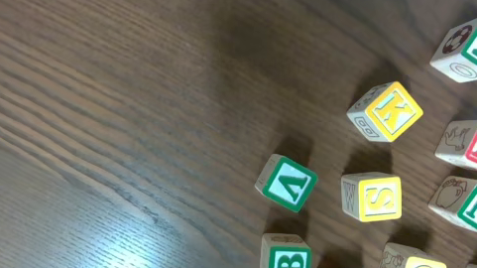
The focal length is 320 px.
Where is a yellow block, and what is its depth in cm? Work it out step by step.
Pixel: (394, 110)
Edge pixels: (377, 127), (410, 96)
Size in pixels = √((410 − 377)² + (127 − 96)²) = 45 px
True size ≈ 3.0 cm
Distance = focal length × true size ÷ size in pixels = 320 × 3.0 ÷ 45 = 21.3 cm
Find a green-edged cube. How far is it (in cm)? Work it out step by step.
Pixel: (286, 183)
Edge pixels: (275, 200), (297, 162)
Size in pixels = √((297 − 275)² + (200 − 162)²) = 44 px
True size ≈ 3.0 cm
Distance = focal length × true size ÷ size in pixels = 320 × 3.0 ÷ 44 = 21.8 cm
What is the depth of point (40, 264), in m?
0.26
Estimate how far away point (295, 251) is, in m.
0.23
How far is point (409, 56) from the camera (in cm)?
24.2
